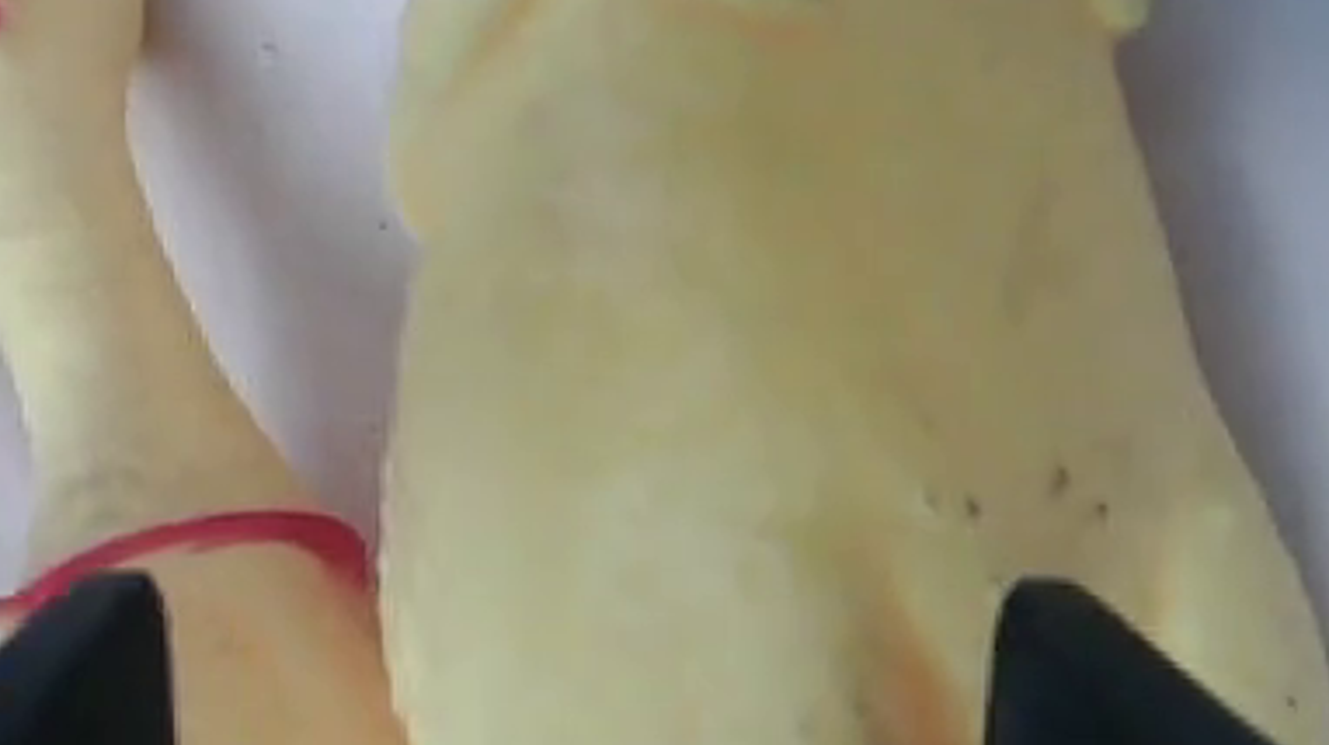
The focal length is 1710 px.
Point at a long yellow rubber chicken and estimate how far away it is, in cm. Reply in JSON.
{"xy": [798, 335], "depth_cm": 13.4}
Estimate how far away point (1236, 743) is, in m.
0.093
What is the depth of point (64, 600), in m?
0.109
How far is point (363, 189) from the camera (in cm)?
25.6
